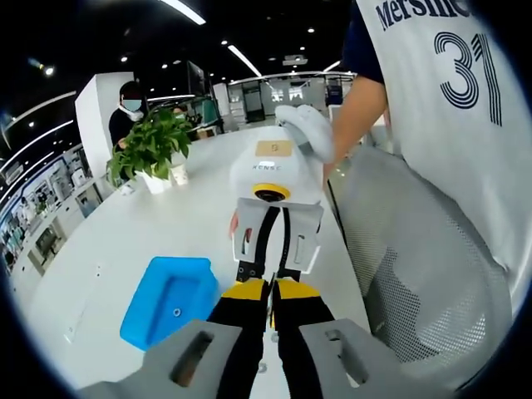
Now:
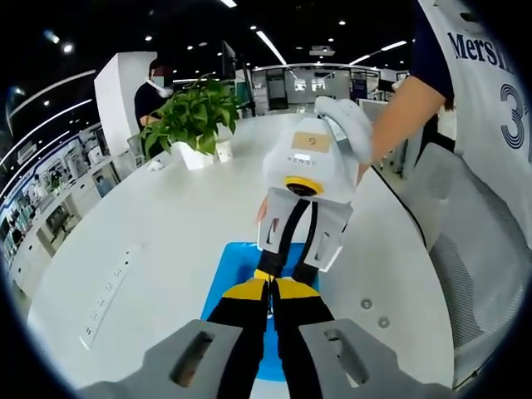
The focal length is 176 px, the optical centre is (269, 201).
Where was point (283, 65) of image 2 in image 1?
[259, 77]
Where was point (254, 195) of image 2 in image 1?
[194, 216]
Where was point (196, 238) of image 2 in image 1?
[145, 255]
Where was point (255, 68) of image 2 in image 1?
[231, 82]
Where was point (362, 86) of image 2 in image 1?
[337, 92]
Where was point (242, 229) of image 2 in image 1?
[177, 246]
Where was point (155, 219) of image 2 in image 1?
[120, 240]
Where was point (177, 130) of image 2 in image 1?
[136, 159]
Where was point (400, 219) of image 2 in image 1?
[326, 232]
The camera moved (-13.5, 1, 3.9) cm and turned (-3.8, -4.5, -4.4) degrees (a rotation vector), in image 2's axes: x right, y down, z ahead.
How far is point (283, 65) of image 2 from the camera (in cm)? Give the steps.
Match in image 1: (259, 77)
Lens distortion: too large to triangulate
Depth by eye: about 454.7 cm
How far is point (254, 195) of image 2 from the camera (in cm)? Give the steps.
Match in image 1: (194, 216)
Lens distortion: too large to triangulate
Depth by eye: about 42.3 cm
